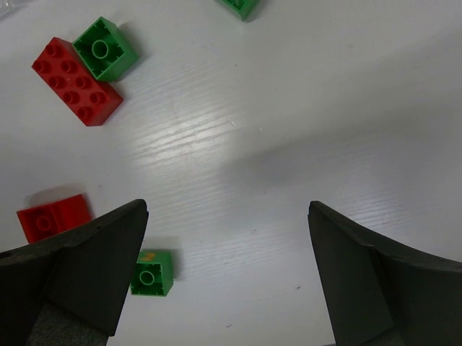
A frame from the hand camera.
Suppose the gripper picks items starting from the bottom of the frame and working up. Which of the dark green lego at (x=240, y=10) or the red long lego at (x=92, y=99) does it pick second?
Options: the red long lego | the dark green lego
the dark green lego
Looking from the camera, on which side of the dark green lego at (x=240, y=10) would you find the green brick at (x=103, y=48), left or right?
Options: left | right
left
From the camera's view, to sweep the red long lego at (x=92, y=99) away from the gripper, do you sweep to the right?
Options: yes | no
no
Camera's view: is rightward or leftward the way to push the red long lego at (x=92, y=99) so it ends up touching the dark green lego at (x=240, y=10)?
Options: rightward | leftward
rightward
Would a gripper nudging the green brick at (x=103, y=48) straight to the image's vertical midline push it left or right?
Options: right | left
right
